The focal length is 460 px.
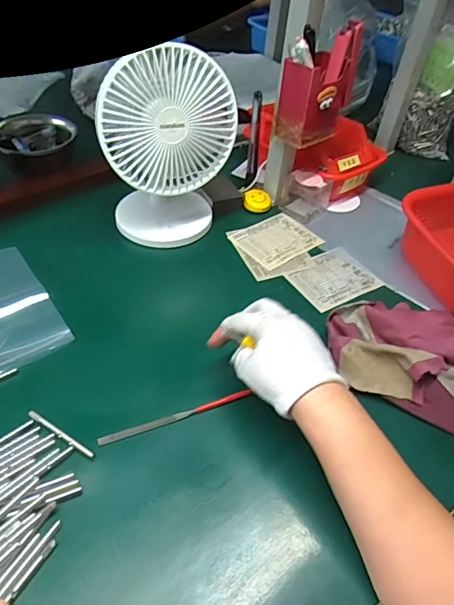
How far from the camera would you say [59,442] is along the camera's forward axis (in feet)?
1.351

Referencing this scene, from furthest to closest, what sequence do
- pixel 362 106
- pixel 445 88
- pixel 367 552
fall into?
1. pixel 362 106
2. pixel 445 88
3. pixel 367 552

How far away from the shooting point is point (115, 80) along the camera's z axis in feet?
1.622

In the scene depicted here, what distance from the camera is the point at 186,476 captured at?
1.315 ft

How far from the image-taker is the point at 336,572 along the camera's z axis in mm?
350

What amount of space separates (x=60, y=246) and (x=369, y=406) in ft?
1.460

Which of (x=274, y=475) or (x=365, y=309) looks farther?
(x=365, y=309)

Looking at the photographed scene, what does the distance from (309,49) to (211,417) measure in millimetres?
434

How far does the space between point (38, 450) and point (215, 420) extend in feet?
0.525

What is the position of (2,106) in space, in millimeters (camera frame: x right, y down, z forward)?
(-414, -361, 846)

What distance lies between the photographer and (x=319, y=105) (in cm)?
57.9

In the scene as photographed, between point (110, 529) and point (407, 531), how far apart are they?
0.225 meters

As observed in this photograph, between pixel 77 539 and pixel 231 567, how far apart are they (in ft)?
0.401

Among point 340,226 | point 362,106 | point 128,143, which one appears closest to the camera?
point 128,143

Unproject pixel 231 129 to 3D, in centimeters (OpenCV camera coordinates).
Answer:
(0.5, -21.4, 56.9)

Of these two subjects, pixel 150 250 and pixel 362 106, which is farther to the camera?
pixel 362 106

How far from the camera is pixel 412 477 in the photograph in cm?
35.5

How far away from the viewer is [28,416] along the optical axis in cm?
42.9

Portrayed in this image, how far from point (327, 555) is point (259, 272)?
345 millimetres

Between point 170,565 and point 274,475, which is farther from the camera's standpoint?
point 274,475

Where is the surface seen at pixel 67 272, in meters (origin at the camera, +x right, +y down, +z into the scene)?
(-0.200, -0.038, 0.575)

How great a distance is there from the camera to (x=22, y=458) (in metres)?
0.398

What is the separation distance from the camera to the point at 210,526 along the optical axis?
0.374 meters
